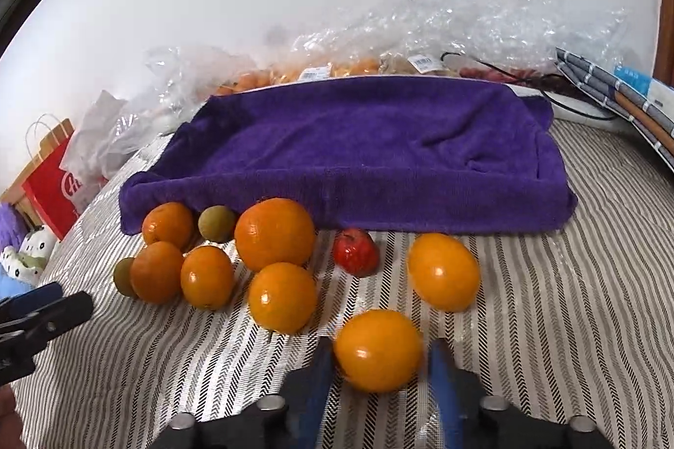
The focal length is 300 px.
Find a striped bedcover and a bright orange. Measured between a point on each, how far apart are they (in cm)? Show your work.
Striped bedcover: at (625, 319), depth ≈ 12.5 cm
Bright orange: at (377, 347), depth ≈ 10.7 cm
Gap across the image ≈ 13.6 cm
Depth gap = 12.5 - 10.7 = 1.8 cm
Straight-line distance = √(gap across the image² + depth gap²) = √(13.6² + 1.8²) = 13.7 cm
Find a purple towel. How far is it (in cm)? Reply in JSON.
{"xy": [372, 153], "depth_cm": 23.0}
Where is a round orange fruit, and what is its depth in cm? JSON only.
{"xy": [206, 272], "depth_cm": 13.6}
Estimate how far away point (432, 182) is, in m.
0.152
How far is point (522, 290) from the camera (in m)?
0.144
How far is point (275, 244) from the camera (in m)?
0.138
